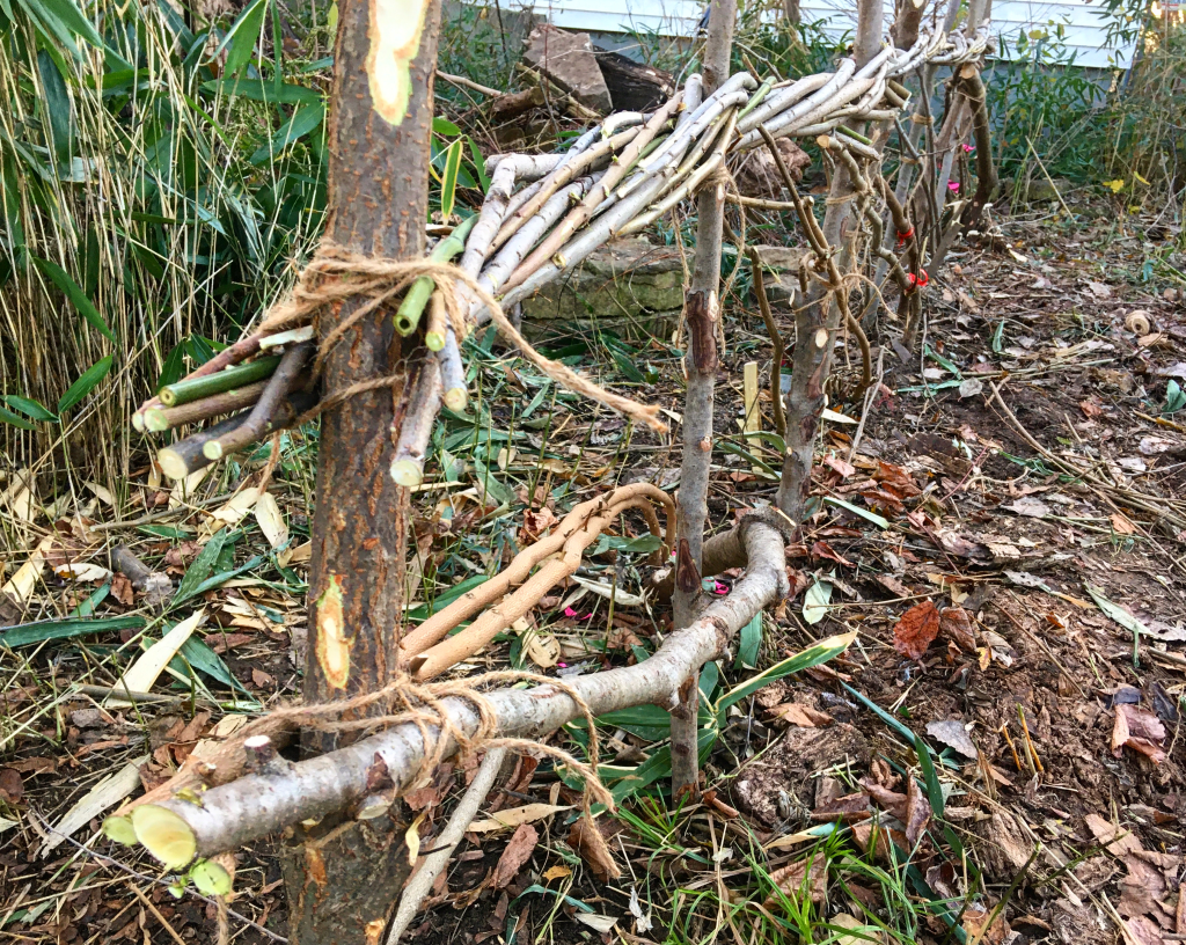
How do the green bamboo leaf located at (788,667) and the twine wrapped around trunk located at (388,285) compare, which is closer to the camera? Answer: The twine wrapped around trunk
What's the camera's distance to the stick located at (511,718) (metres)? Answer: 0.891m
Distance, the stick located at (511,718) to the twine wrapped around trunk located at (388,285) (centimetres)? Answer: 31.1cm
